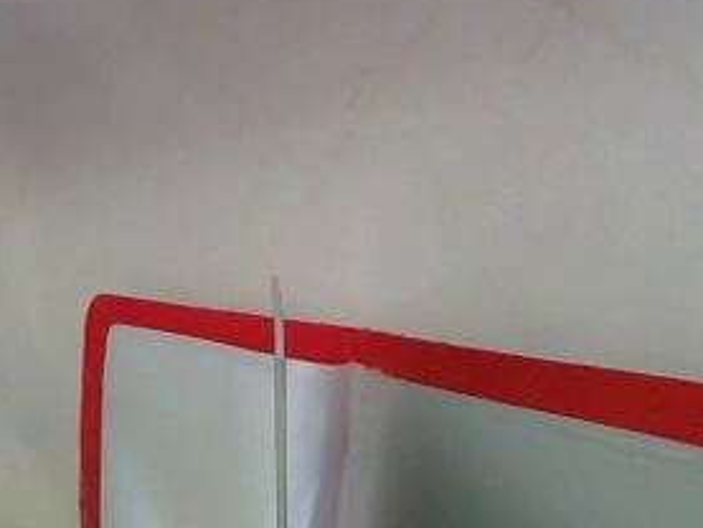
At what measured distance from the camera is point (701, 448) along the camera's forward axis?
0.119m

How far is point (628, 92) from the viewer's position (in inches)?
5.24

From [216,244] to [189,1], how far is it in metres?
0.054

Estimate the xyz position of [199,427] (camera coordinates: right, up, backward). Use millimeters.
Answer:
(-28, -30, -181)

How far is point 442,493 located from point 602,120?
0.184 feet

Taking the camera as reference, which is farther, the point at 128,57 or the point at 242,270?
the point at 128,57

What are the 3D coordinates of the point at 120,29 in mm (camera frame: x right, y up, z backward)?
(-53, 54, -226)

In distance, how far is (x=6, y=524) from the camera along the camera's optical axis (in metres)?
0.242

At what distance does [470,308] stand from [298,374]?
3.4 centimetres

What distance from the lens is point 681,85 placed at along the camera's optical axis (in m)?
0.128

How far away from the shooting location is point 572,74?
0.457ft

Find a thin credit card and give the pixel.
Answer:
[280,445]

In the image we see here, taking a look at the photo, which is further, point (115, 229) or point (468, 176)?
point (115, 229)

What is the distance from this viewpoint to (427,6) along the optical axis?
0.523 feet

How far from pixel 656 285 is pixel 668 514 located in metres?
0.028

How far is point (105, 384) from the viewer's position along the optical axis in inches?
8.26

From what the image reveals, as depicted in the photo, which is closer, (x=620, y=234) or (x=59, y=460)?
(x=620, y=234)

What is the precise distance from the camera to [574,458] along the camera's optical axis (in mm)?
129
